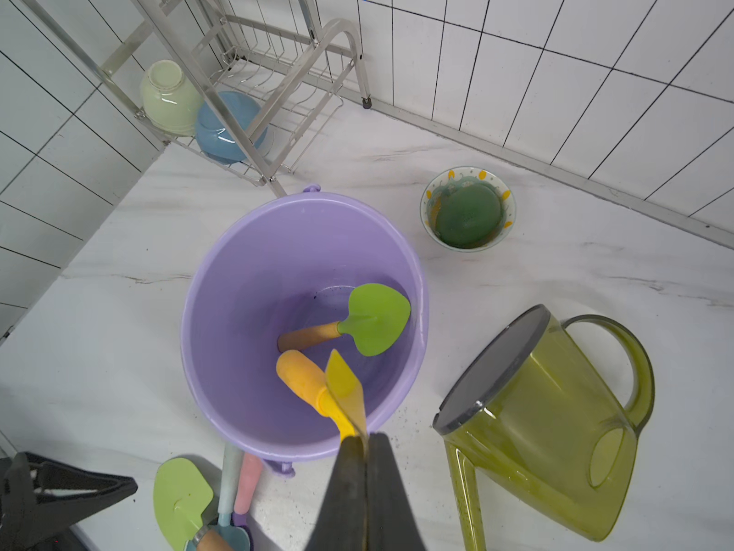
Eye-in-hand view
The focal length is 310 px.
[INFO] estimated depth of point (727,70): 11.8 inches
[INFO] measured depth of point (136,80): 20.5 inches
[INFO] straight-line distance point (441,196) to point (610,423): 11.6 inches
